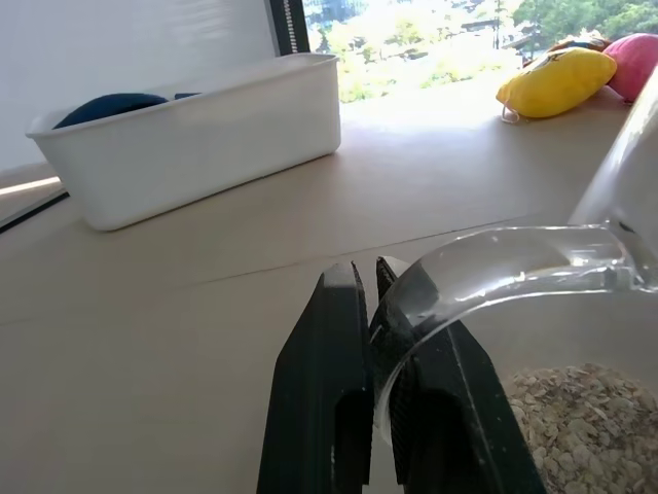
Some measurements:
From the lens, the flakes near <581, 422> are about 12.1 centimeters away.
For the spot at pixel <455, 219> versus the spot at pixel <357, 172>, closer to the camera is the spot at pixel <455, 219>.
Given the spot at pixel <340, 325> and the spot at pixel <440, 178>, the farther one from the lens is the spot at pixel <440, 178>.
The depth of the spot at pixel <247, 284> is 21.7 centimeters.
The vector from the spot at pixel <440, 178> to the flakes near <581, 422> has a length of 22.2 centimeters.
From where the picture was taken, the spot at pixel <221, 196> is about 33.8 centimeters away.
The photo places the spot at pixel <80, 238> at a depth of 30.4 centimeters.
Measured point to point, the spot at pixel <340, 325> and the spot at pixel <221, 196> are 29.0 centimeters apart.
